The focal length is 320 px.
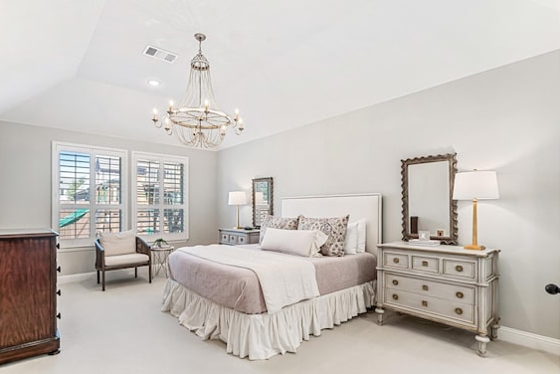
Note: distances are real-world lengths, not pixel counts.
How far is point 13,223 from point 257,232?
3.72m

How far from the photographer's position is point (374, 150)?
4151mm

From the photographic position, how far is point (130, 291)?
4658mm

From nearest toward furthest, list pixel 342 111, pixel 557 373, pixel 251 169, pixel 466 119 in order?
pixel 557 373 → pixel 466 119 → pixel 342 111 → pixel 251 169

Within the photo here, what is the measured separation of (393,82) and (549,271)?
2.40 meters

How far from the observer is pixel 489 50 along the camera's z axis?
3.00 meters

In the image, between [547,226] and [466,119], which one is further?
[466,119]

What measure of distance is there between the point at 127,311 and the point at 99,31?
10.2ft

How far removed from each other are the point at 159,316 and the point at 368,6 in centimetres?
383

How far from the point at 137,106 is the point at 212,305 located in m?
3.75

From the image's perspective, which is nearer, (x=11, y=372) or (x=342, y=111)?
(x=11, y=372)

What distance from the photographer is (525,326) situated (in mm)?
2837

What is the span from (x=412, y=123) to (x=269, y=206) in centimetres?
286

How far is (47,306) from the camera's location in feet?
8.84

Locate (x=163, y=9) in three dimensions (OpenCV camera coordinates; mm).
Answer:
(-1065, -1621, 2978)

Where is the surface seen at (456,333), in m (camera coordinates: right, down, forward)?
(1.74, 1.45, 3.12)

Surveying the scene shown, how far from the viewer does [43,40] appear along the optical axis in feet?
9.25

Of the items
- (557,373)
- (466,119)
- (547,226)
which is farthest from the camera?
(466,119)

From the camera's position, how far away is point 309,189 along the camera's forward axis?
5008mm

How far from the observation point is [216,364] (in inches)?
98.7

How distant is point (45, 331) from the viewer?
2.67m

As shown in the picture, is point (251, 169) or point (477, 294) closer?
point (477, 294)

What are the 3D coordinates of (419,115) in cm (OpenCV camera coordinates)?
(160, -81, 371)
